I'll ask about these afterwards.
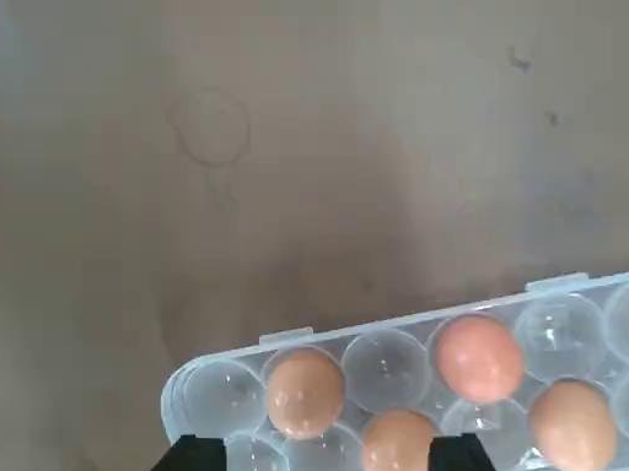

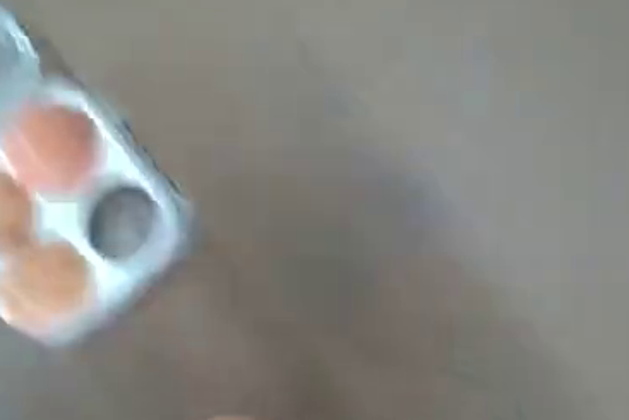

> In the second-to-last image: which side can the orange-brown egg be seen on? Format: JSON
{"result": "right"}
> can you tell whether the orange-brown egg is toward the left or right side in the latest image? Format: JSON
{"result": "left"}
